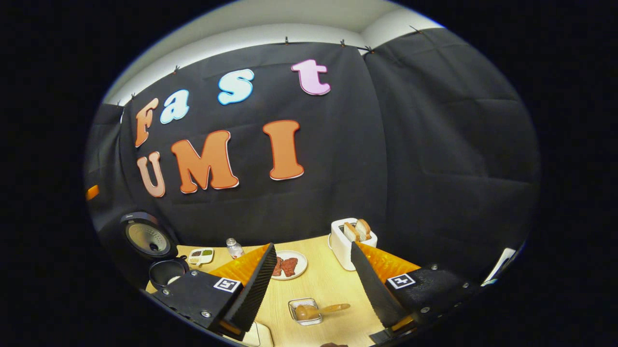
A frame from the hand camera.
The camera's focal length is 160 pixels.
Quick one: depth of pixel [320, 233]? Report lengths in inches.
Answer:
It's 32 in away.
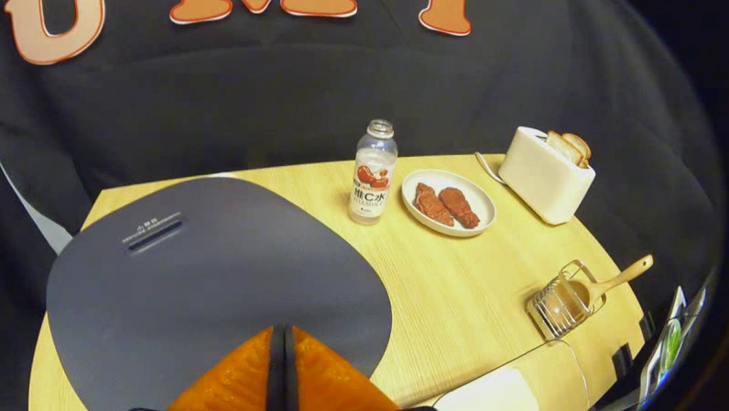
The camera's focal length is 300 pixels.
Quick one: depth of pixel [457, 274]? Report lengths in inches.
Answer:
It's 17 in away.
